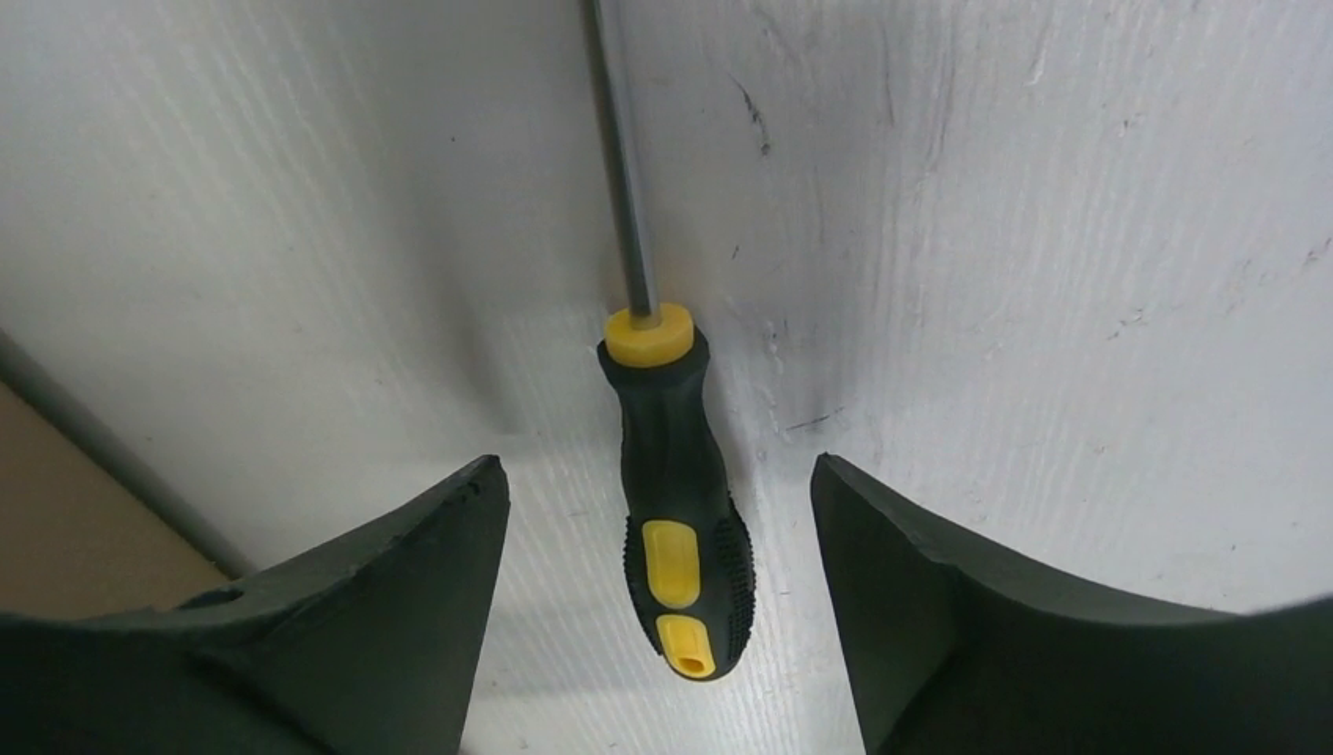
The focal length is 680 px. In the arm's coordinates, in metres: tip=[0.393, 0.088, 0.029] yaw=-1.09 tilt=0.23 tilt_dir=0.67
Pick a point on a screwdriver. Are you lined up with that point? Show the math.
Screwdriver: at (687, 538)
Spot straight below the gripper: (661, 462)
Offset right in the picture ≈ 0.006 m
Offset up in the picture ≈ -0.005 m
Picture right, in the arm's axes = (cos(yaw), sin(yaw)) = (cos(-1.09), sin(-1.09)) = (0.462, -0.887)
Picture up, in the arm's axes = (-sin(yaw), cos(yaw)) = (0.887, 0.462)
Move = offset right × picture right + offset up × picture up = 0.006 × (0.462, -0.887) + (-0.005) × (0.887, 0.462) = (-0.002, -0.008) m
New position = tip + move = (0.393, 0.088) + (-0.002, -0.008) = (0.391, 0.080) m
Length of the move = √((-0.002)² + (-0.008)²) = 0.008 m
Lined up (within 0.02 m)? 0.008 < 0.02, so yes
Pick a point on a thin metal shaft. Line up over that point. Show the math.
Thin metal shaft: at (604, 35)
Spot straight below the gripper: (661, 462)
Offset right in the picture ≈ -0.008 m
Offset up in the picture ≈ 0.084 m
Picture right, in the arm's axes = (cos(yaw), sin(yaw)) = (cos(-1.09), sin(-1.09)) = (0.462, -0.887)
Picture up, in the arm's axes = (-sin(yaw), cos(yaw)) = (0.887, 0.462)
Move = offset right × picture right + offset up × picture up = -0.008 × (0.462, -0.887) + 0.084 × (0.887, 0.462) = (0.071, 0.046) m
New position = tip + move = (0.393, 0.088) + (0.071, 0.046) = (0.464, 0.134) m
Length of the move = √(0.071² + 0.046²) = 0.085 m
Lined up before moving (within 0.02 m)? 0.085 ≥ 0.02, so no
